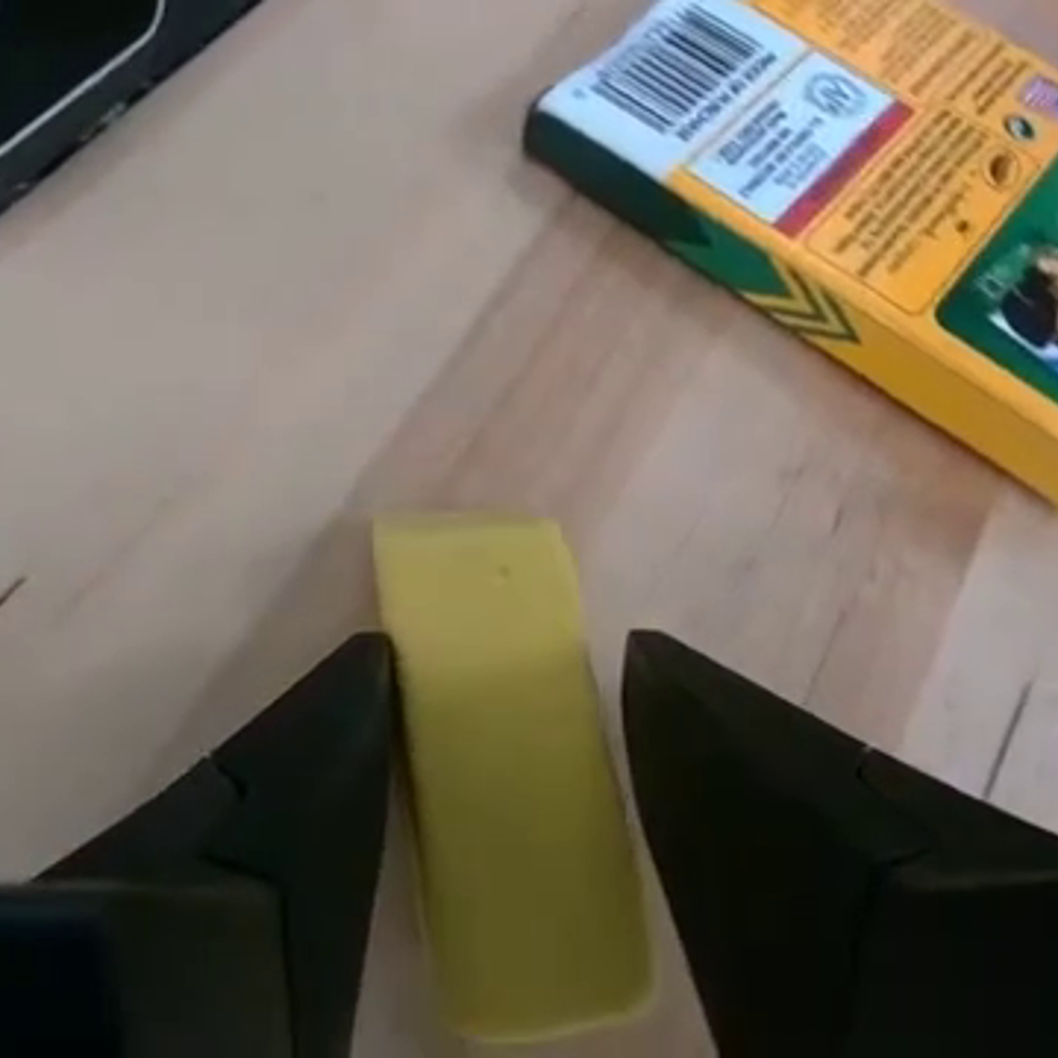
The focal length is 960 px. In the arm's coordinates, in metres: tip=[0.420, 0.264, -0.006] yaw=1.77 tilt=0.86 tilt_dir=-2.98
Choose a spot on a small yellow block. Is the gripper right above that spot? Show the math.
Small yellow block: at (512, 771)
Going straight down, the gripper lands at: (526, 682)
Gap right in the image: about -0.002 m
Gap up in the image: about -0.011 m
Image right, in the arm's axes = (cos(yaw), sin(yaw)) = (cos(1.77), sin(1.77)) = (-0.198, 0.980)
Image up, in the arm's axes = (-sin(yaw), cos(yaw)) = (-0.980, -0.198)
Move = gap right * image right + gap up * image up = -0.002 * (-0.198, 0.980) + (-0.011) * (-0.980, -0.198) = (0.011, 0.000) m
Goal = tip + move = (0.420, 0.264) + (0.011, 0.000) = (0.431, 0.264) m
Distance to move = sqrt(0.011^2 + 0.000^2) = 0.011 m
Lined up (within 0.02 m)? 0.011 < 0.02, so yes
